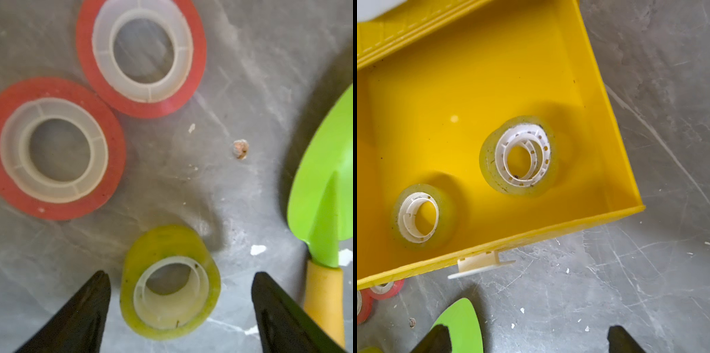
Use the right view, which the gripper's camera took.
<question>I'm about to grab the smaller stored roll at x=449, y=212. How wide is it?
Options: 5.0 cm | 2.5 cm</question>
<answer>5.0 cm</answer>
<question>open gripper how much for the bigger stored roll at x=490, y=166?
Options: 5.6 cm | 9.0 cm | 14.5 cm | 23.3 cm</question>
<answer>5.6 cm</answer>
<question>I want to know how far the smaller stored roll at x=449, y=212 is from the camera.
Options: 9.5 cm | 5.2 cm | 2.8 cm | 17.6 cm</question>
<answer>17.6 cm</answer>
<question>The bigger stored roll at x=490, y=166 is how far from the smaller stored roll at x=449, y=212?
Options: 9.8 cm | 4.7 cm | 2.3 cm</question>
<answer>4.7 cm</answer>
